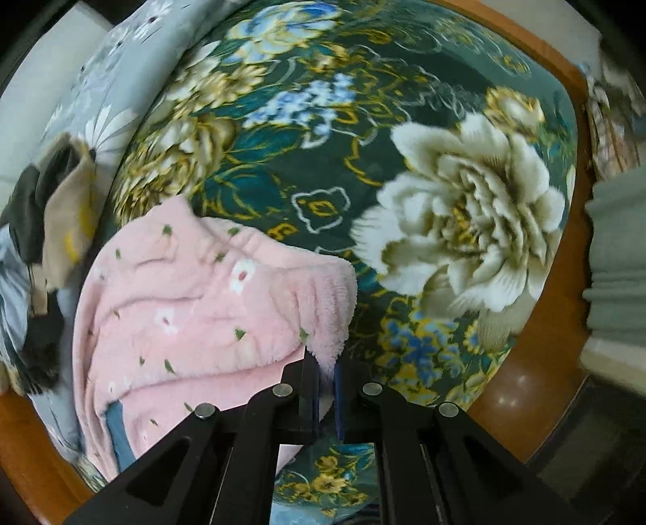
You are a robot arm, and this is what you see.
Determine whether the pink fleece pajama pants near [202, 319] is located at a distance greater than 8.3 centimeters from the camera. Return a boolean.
True
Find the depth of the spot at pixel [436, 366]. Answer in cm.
20 centimeters
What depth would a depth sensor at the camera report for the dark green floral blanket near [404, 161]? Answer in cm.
20 centimeters
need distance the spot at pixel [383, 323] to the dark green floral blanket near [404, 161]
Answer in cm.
14 centimeters
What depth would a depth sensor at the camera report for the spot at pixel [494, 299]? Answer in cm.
19 centimeters
